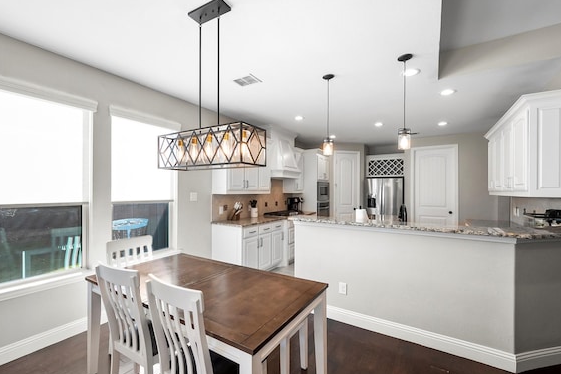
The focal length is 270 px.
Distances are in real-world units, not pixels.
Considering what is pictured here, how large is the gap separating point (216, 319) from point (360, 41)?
2237mm

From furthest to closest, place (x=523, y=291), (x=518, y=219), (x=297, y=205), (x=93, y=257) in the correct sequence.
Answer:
(x=297, y=205), (x=518, y=219), (x=93, y=257), (x=523, y=291)

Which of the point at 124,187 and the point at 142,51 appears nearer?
the point at 142,51

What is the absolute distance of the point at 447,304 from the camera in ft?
7.69

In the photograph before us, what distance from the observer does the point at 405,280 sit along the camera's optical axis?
99.0 inches

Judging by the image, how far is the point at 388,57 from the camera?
2441 mm

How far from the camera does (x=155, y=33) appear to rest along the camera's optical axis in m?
2.04

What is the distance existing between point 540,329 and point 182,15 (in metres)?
3.56

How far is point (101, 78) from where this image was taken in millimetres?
2623

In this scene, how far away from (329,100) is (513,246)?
7.95ft

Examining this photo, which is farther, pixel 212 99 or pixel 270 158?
pixel 270 158

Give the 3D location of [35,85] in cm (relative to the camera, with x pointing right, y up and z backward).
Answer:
(-209, 86, -216)

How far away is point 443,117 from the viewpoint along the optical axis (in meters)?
4.37

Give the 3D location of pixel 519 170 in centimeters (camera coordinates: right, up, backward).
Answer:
(244, 17, -289)

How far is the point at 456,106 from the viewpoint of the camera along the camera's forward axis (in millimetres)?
3813

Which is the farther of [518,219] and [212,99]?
[518,219]

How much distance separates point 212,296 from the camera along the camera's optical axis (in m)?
1.57

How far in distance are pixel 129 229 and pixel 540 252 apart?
3812mm

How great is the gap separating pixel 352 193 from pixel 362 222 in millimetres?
3936

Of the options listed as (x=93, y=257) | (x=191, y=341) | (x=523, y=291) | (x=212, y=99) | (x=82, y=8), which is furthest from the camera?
(x=212, y=99)

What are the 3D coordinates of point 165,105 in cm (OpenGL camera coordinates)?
(-144, 102, -326)

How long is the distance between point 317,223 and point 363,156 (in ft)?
13.9

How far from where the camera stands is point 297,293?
165cm
